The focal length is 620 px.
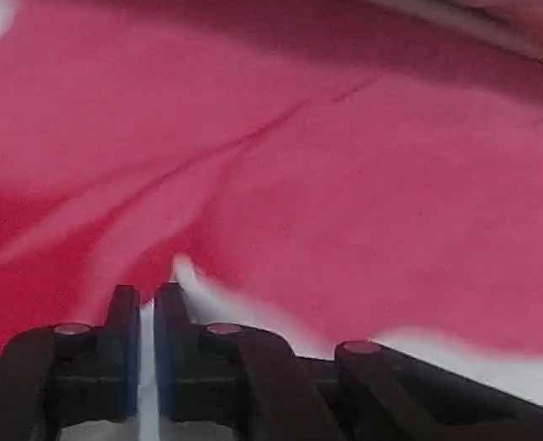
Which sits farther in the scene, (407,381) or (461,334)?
(461,334)

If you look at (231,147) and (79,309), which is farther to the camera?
(231,147)

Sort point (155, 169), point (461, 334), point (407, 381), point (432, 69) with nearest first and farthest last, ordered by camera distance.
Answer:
point (407, 381), point (461, 334), point (155, 169), point (432, 69)

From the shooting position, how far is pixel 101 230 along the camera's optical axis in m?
0.174

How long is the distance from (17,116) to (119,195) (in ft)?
0.178

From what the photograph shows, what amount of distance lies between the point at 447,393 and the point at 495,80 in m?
0.160

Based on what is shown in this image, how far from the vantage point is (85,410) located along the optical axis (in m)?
0.087

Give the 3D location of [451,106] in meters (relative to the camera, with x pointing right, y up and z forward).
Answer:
(0.062, 0.037, 0.204)

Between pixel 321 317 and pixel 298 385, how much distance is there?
3.13 inches

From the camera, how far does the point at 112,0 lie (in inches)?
9.50

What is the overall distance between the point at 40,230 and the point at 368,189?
0.317 ft

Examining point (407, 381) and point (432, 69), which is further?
point (432, 69)

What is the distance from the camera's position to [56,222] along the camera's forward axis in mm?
175

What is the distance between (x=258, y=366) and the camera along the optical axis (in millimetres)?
86

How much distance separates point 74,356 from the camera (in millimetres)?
91

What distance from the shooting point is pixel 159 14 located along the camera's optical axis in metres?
0.236

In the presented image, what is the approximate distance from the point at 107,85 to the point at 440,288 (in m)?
0.131

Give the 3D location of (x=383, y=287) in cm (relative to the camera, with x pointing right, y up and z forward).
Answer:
(3.0, -1.8, 16.5)

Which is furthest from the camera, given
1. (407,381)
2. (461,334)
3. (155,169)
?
(155,169)

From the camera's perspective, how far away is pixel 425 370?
0.280 ft

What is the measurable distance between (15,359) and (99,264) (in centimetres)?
8.8

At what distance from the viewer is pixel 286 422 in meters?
0.072

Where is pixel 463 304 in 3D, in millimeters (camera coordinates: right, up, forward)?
(52, -23, 162)
